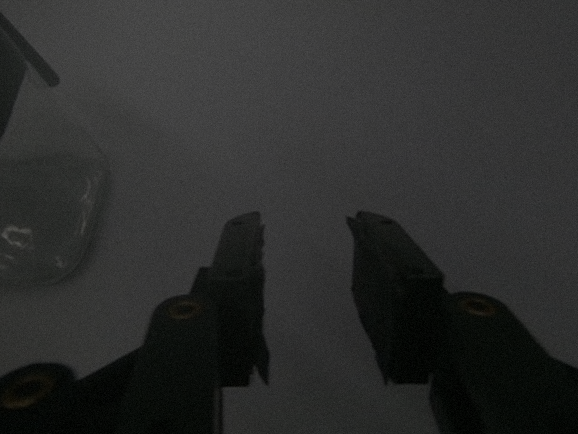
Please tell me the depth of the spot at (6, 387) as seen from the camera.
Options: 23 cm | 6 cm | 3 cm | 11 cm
6 cm
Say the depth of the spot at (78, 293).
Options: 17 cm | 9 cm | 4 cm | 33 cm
17 cm
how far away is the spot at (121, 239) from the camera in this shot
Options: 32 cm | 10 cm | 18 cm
18 cm
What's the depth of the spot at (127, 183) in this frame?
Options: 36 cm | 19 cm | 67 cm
19 cm
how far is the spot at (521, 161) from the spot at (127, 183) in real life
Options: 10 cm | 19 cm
19 cm
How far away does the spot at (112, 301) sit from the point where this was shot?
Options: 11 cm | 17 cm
17 cm
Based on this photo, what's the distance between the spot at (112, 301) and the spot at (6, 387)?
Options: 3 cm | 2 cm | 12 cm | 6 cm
12 cm
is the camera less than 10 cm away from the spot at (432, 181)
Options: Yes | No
No
